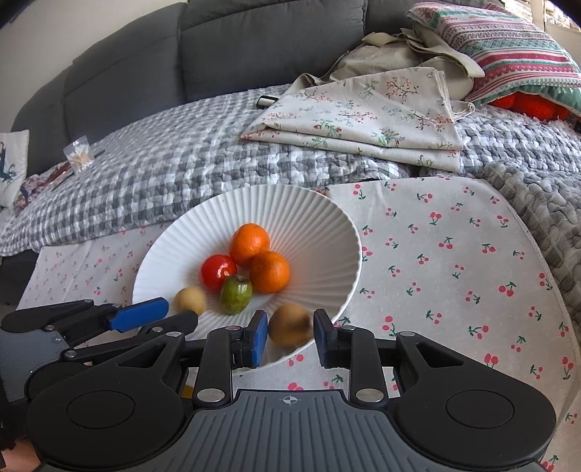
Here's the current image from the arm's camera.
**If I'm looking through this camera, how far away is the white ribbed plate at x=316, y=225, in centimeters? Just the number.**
25.9

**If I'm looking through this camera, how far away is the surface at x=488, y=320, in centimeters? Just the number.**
17.3

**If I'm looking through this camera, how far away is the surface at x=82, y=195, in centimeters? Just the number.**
38.9

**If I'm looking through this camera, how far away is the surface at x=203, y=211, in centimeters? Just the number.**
30.1

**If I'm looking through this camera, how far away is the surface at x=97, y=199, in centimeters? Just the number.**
37.7

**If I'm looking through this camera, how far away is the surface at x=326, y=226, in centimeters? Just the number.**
25.1

